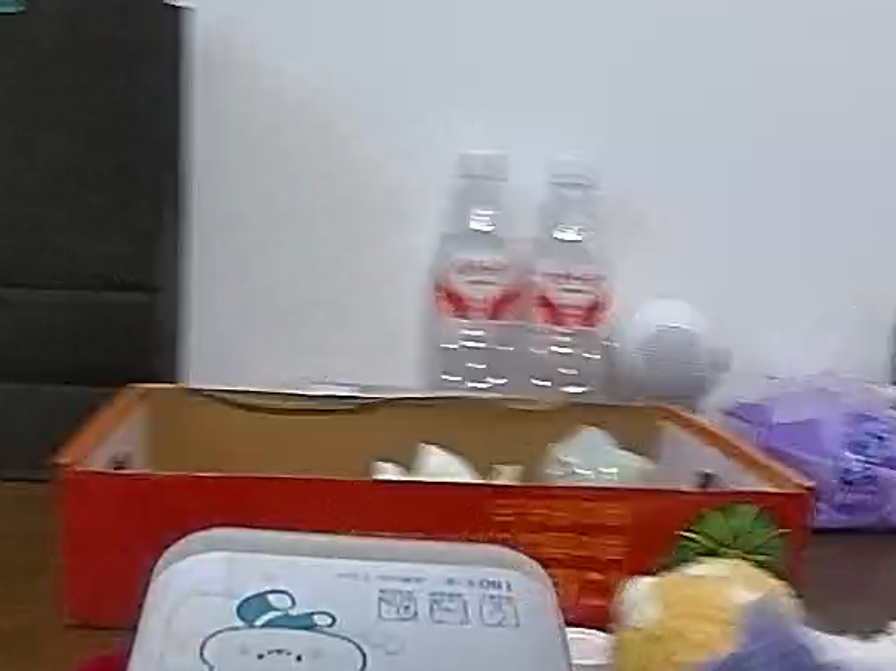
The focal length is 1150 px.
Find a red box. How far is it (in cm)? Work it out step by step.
Location: (116, 528)
Edge pixels: (59, 506), (810, 502)
Size in pixels = √((810 − 59)² + (506 − 502)²) = 751 px
Physical size ≈ 32.0 cm
Depth = focal length × physical size / size in pixels = 1150 × 32.0 / 751 = 49.0 cm
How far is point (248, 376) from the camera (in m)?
0.848
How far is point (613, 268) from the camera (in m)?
0.838
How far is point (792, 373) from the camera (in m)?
0.858
